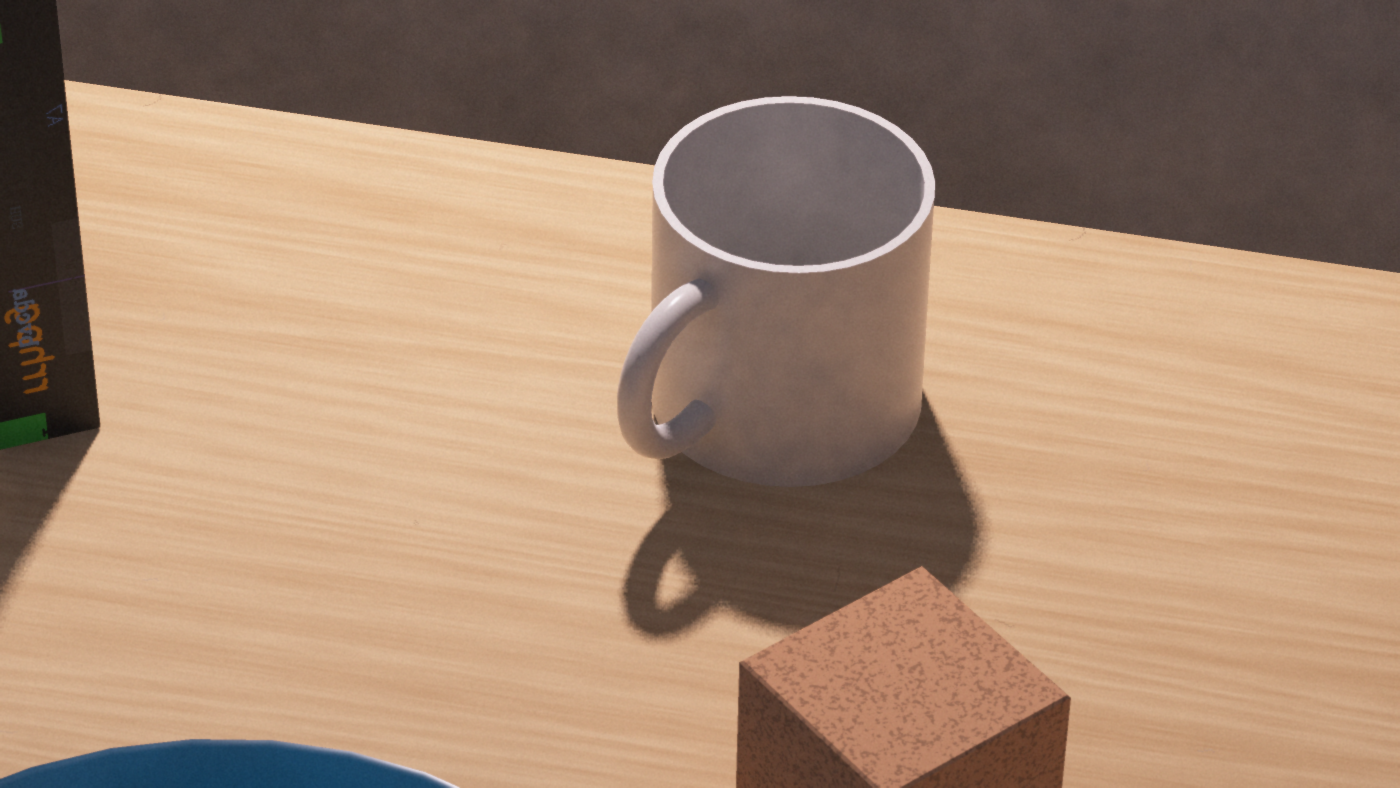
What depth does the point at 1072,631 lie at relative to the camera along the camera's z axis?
1241 millimetres

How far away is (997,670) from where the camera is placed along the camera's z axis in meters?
1.123

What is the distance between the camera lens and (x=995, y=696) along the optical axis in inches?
43.93

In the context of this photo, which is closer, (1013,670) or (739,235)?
(1013,670)

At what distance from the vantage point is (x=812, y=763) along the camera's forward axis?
1.114 metres

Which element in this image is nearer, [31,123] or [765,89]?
[31,123]

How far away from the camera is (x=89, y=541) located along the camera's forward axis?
126.3 centimetres

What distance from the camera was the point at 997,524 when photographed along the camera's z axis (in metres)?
1.274

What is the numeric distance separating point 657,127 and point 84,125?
38.6cm

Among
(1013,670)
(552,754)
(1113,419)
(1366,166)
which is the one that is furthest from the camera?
(1366,166)

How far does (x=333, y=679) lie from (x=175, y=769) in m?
0.071

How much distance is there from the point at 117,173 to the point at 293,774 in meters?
0.296

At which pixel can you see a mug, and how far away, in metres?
(783,332), 1.246 metres

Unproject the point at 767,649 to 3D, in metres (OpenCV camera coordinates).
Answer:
(0.018, 0.066, 1.128)

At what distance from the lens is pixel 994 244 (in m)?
1.372

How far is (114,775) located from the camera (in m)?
1.164

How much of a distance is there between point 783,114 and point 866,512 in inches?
4.79

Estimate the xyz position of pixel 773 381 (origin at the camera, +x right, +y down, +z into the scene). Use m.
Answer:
(0.021, -0.004, 1.258)
